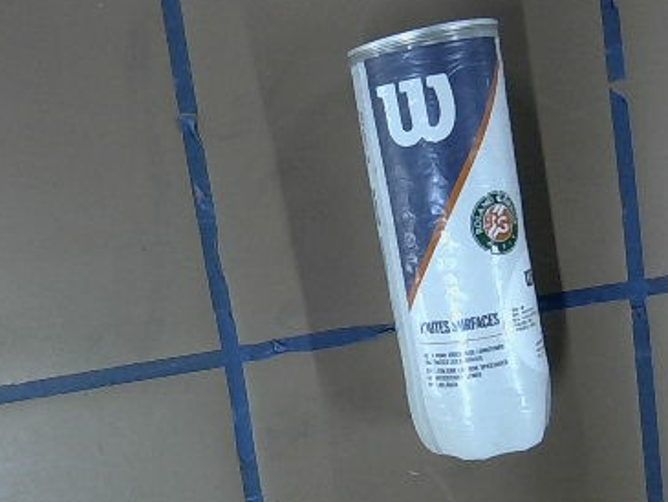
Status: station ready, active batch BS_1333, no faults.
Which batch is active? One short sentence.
The active batch is BS_1333.
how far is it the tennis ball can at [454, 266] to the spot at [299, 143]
approx. 11.7 cm
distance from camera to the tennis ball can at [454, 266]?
approx. 41.2 cm
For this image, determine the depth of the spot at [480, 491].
approx. 49.7 cm
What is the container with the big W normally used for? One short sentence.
It is normally used for storing tennis balls.
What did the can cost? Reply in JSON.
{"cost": null, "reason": "can't tell from the photo"}
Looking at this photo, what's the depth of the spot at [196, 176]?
approx. 46.3 cm
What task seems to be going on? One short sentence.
The camera may be lining up to pick up the can, but no action is clearly under way.
